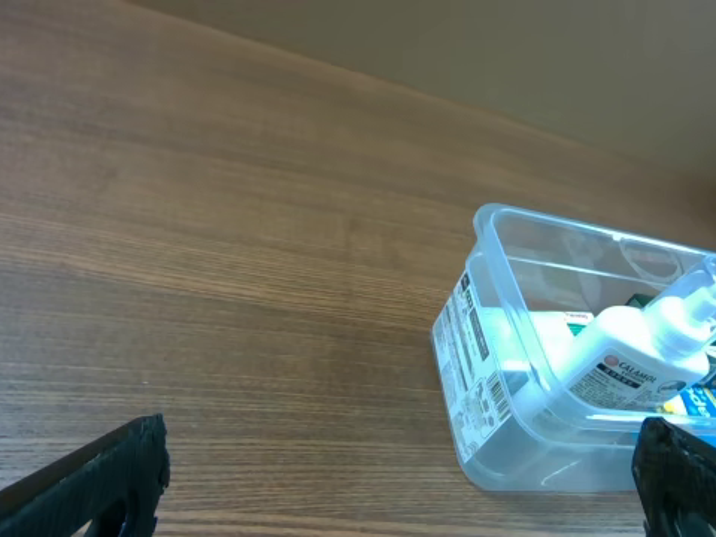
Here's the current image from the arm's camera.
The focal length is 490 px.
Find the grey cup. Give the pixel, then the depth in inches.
can't see any grey cup
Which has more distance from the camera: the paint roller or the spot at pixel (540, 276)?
not in the image
What's the as-the-crow-flies distance from the white pump bottle seen at (649, 351) to the spot at pixel (372, 182)?
around 10.8 in
How far is the spot at pixel (558, 498) to the spot at pixel (236, 381)?
around 7.4 in
Is the spot at pixel (8, 257) further back in the scene than the spot at pixel (6, 170)? Write 1 for yes and 0 for no.
0
